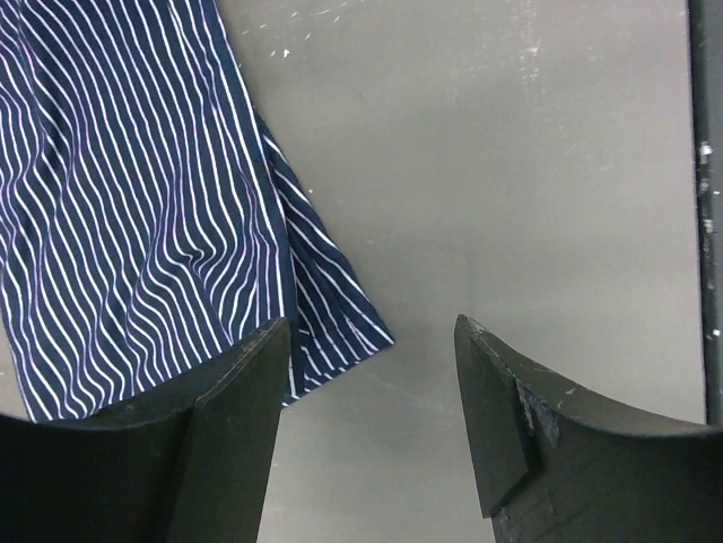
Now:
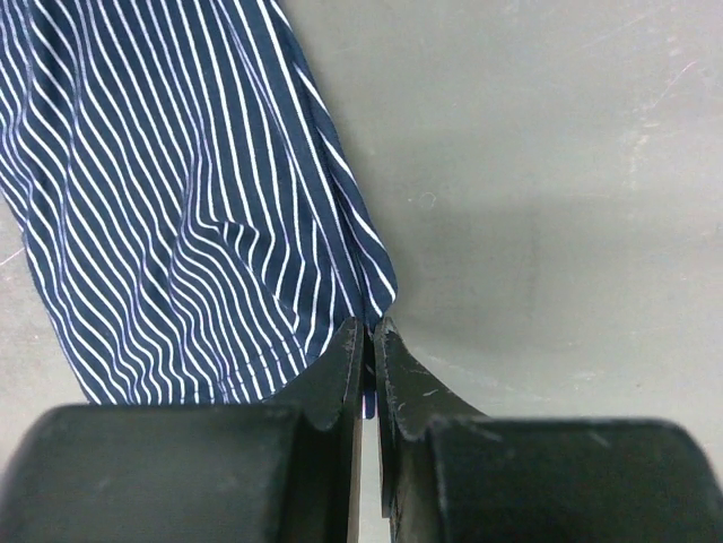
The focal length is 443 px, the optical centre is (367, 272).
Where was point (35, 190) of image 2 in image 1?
[19, 235]
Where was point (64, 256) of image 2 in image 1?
[36, 293]
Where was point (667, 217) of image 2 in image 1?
[552, 263]
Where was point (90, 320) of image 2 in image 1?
[50, 354]
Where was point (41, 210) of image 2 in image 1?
[20, 253]
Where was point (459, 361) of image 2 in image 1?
[391, 394]
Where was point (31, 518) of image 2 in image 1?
on the gripper
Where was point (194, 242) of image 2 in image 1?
[160, 280]
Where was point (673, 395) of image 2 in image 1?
hidden
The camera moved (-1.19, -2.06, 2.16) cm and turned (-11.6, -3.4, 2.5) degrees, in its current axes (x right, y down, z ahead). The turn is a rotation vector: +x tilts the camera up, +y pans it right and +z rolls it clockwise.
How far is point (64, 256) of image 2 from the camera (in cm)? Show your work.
Match in image 1: (36, 293)
Lens distortion: small
Without the rotation = (36, 293) rotated by (11.6, 3.4, -2.5) degrees = (72, 217)
Disparity in y = 217 - 256 = -39 px
Pixels from centre = 217 - 272 = -55 px
Depth = (focal length * move down - pixels from centre * move ahead) / disparity = (443 * (-2.06) - (-55) * 2.16) / (-39) = (-912.58 - (-118.8)) / (-39) = -793.78 / (-39) = 20.4 cm
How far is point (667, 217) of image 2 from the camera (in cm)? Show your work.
Match in image 1: (552, 263)
Lens distortion: small
Without the rotation = (552, 263) rotated by (11.6, 3.4, -2.5) degrees = (587, 161)
Disparity in x = 587 - 667 = -80 px
Pixels from centre = 587 - 367 = 220 px
Depth = (focal length * move right - pixels from centre * move ahead) / disparity = (443 * (-1.19) - 220 * 2.16) / (-80) = (-527.17 - 475.2) / (-80) = -1002.37 / (-80) = 12.5 cm
